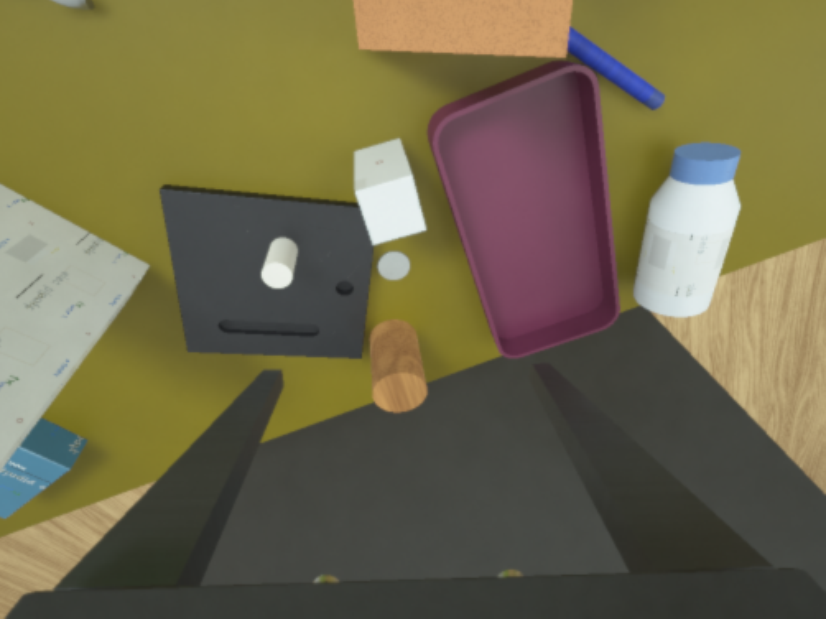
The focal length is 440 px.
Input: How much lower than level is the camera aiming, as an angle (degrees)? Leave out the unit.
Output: 54
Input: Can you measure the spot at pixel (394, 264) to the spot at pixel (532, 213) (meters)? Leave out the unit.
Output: 0.090
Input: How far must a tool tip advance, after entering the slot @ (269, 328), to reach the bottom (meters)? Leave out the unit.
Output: 0.004
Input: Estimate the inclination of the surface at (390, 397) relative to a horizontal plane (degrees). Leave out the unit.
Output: 0
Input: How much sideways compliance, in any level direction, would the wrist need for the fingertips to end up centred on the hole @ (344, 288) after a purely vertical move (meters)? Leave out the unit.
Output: 0.041
